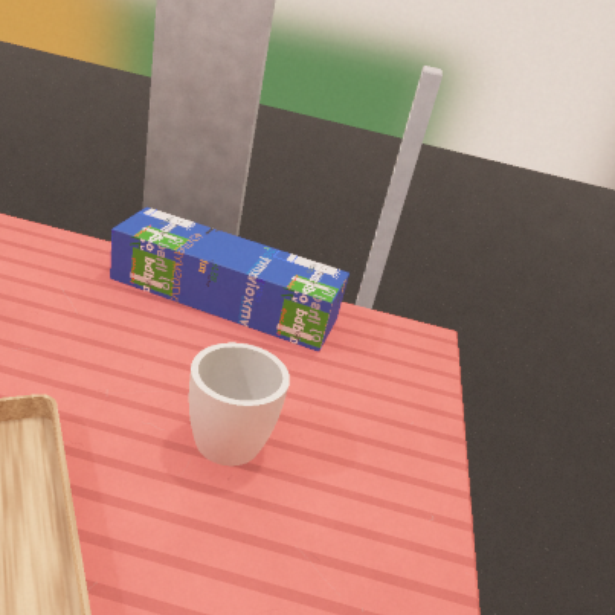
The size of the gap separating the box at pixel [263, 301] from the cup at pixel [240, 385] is 9.3 cm.
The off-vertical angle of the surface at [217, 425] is 5 degrees.
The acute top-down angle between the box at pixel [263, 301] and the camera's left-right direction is 17 degrees.
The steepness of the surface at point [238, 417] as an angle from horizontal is 88 degrees.
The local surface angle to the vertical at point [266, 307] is 0 degrees.
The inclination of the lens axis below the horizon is 31 degrees.
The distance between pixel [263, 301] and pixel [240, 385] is 10.1 cm.
